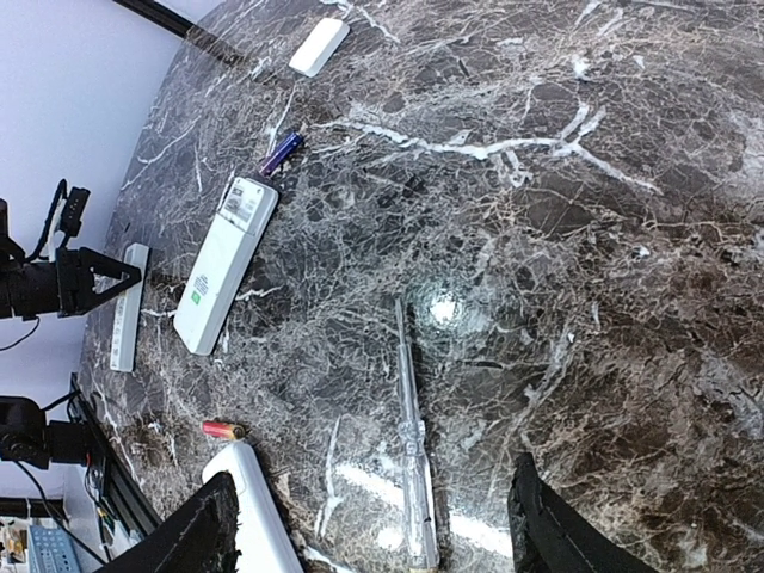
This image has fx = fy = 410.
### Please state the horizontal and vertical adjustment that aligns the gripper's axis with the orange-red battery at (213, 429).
left 4.4 inches and down 4.6 inches

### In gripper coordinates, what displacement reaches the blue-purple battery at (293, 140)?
left 2.3 inches, up 2.5 inches and forward 9.3 inches

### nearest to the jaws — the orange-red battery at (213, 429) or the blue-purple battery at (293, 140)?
orange-red battery

